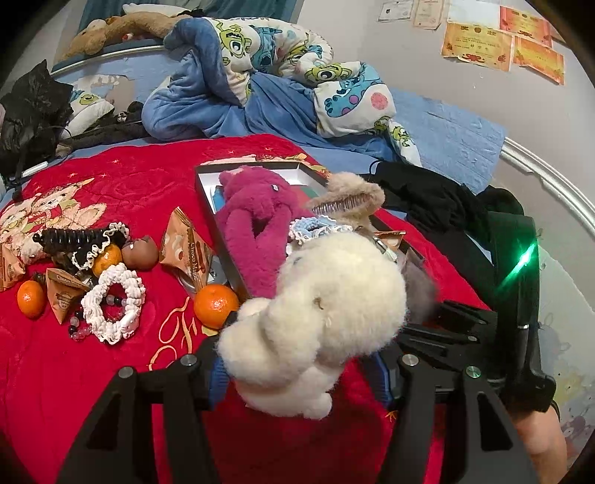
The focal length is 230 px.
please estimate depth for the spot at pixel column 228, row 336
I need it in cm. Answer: Approximately 7.4 centimeters.
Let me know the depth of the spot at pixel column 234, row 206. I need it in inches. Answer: I'd estimate 9.2 inches.
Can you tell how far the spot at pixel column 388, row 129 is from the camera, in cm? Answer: It's about 87.6 centimeters away.
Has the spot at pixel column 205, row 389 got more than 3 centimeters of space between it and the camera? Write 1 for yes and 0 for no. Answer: 1
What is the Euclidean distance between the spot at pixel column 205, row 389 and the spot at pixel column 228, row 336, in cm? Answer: About 2.1 centimeters, straight-line.
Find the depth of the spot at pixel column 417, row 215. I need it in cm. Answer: The camera is 41.0 centimeters from the spot at pixel column 417, row 215.
